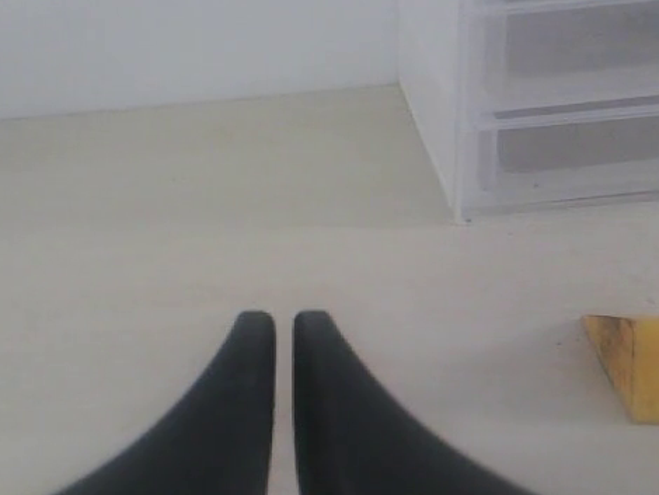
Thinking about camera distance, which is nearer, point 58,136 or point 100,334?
point 100,334

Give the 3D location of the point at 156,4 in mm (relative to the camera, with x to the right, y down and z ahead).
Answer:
(-160, -224, 617)

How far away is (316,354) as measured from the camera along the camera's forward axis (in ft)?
0.317

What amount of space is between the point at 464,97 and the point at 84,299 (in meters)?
0.274

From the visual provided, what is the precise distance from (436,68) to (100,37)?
334 mm

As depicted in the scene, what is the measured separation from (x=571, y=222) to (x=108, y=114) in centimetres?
45.2

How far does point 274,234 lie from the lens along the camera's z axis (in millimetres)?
485

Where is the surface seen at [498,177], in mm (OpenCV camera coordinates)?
(113, -48, 471)

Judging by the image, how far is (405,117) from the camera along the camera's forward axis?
24.56 inches

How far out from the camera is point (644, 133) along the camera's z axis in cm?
45.4

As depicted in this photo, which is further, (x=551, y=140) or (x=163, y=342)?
(x=551, y=140)

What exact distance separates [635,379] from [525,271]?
0.378 feet

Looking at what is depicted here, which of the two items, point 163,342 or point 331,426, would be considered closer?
point 331,426

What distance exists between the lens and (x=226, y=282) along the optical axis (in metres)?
0.444

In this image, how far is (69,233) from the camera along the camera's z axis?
0.504m

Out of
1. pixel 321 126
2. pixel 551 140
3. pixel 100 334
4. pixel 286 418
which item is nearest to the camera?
pixel 286 418

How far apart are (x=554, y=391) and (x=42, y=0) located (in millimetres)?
540

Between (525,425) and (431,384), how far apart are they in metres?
0.048

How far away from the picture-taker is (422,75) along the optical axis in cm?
54.6

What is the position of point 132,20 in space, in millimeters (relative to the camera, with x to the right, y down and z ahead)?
(-184, -212, 625)

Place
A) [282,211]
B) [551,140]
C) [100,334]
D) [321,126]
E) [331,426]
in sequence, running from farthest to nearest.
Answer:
[321,126] > [282,211] > [551,140] > [100,334] > [331,426]

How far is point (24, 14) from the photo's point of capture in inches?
24.26

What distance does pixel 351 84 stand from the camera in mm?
677
